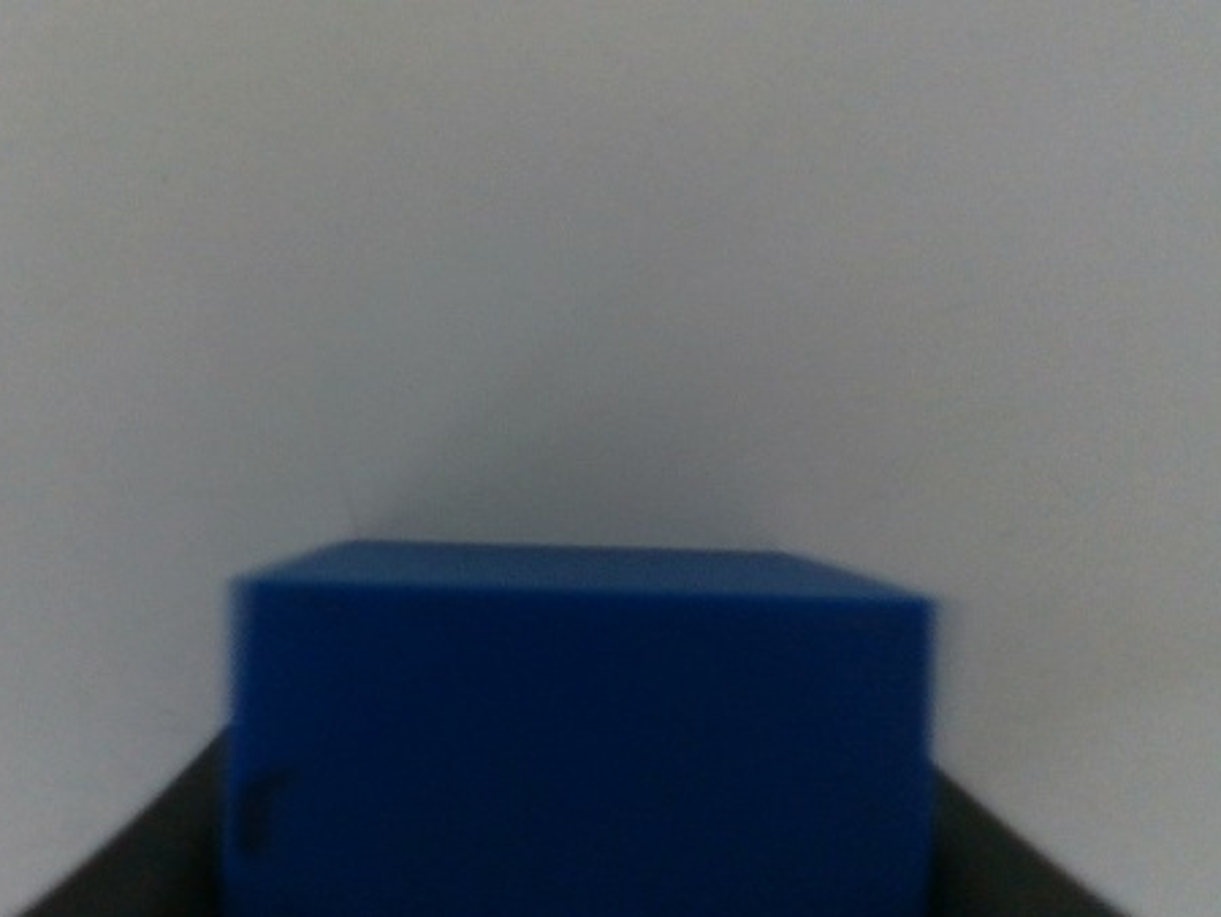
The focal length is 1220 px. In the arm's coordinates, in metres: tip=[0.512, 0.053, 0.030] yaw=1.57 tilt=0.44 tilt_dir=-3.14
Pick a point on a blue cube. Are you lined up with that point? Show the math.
Blue cube: pixel (582, 744)
Where the gripper would land: (546, 825)
Offset right in the image: about 0.002 m
Offset up in the image: about 0.011 m
Image right, in the arm's axes = (cos(yaw), sin(yaw)) = (cos(1.57), sin(1.57)) = (0.001, 1.000)
Image up, in the arm's axes = (-sin(yaw), cos(yaw)) = (-1.000, 0.001)
Move = offset right * image right + offset up * image up = 0.002 * (0.001, 1.000) + 0.011 * (-1.000, 0.001) = (-0.011, 0.002) m
Goal = tip + move = (0.512, 0.053) + (-0.011, 0.002) = (0.501, 0.055) m
Length of the move = sqrt((-0.011)^2 + 0.002^2) = 0.011 m
Lined up (within 0.02 m)? 0.011 < 0.02, so yes
